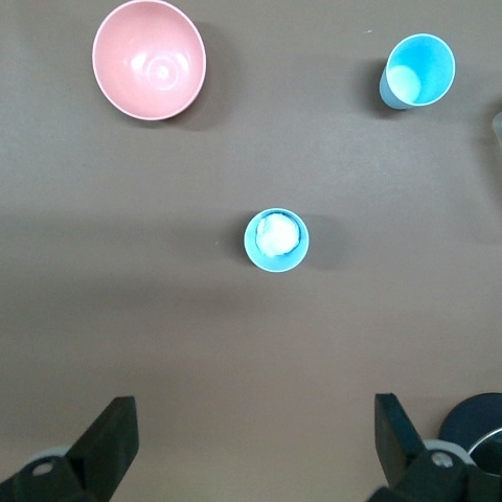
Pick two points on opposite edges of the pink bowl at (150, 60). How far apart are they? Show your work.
True size ≈ 13.3 cm
Opposite edges: (92, 60), (205, 60)
Size in the image = 205 − 92 = 113 px
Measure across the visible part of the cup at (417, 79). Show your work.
True size ≈ 8.4 cm
Opposite edges: (417, 33), (417, 106)
Size in the image = 106 − 33 = 73 px
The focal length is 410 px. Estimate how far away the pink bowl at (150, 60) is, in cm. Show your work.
Depth = focal length × true size / size in the image = 410 × 13.3 / 113 = 48.3 cm
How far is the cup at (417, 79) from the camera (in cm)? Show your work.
Depth = focal length × true size / size in the image = 410 × 8.4 / 73 = 47.2 cm
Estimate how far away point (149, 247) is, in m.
0.561
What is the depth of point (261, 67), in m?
0.518
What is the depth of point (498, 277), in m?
0.563
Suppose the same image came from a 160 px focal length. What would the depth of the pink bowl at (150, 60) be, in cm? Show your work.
Depth = focal length × true size / size in the image = 160 × 13.3 / 113 = 18.8 cm
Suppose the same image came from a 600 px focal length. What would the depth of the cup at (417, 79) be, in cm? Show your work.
Depth = focal length × true size / size in the image = 600 × 8.4 / 73 = 69.0 cm
